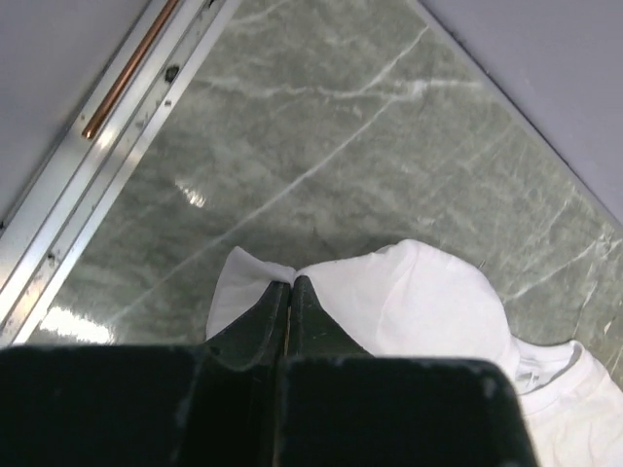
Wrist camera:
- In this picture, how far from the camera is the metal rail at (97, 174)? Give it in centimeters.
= 21.8
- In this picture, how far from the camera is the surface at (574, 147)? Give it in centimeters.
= 34.6
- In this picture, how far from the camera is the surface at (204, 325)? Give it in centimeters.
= 25.3
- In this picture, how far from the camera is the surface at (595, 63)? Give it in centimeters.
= 25.7
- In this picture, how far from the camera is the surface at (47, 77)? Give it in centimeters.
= 16.8
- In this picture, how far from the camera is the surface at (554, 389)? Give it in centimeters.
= 40.2
